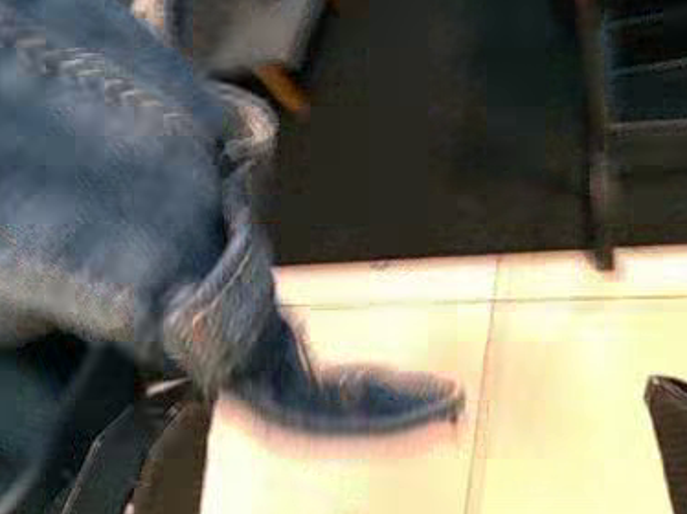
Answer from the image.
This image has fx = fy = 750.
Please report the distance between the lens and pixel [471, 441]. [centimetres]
97 centimetres.
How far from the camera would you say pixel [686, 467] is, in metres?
0.10 metres.
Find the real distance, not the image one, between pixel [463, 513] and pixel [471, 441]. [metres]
0.09 metres.
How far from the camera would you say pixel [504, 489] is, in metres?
0.92 metres.
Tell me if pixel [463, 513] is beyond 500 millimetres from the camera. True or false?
True.
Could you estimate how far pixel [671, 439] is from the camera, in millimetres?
107 millimetres.
